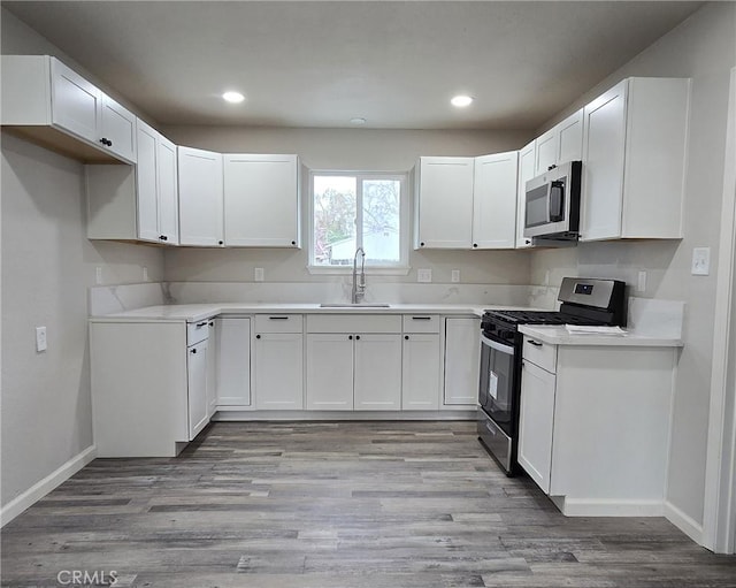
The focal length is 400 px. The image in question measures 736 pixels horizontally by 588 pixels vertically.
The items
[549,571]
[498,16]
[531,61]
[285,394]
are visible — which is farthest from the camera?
[285,394]

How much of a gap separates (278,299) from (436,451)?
1968mm

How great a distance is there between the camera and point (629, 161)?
2020mm

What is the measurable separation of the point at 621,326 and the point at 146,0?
3.06 metres

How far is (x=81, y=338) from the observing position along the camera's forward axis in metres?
2.52

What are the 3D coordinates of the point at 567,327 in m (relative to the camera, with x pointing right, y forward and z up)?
(1.10, 2.21, -0.18)

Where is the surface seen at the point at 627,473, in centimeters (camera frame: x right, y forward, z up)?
(135, 209, -93)

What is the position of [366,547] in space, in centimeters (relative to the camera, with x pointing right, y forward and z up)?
(-1, 183, -115)

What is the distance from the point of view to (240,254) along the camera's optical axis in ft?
12.4

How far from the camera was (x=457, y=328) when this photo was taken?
3.31 meters

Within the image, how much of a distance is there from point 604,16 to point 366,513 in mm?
2815

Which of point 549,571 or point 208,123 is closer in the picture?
point 549,571

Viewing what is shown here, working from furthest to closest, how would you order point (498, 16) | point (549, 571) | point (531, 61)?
point (531, 61) → point (498, 16) → point (549, 571)

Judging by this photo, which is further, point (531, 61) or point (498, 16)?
point (531, 61)

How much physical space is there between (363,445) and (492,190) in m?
2.31

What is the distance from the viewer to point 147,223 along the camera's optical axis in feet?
8.98

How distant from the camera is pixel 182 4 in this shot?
1963mm

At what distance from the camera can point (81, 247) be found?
2516 millimetres

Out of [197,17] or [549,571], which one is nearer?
[549,571]

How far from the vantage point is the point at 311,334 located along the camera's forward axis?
10.7 ft

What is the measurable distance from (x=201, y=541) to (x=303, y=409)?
1.48 m

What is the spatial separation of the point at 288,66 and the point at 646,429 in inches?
116

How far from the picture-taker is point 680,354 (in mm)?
2012
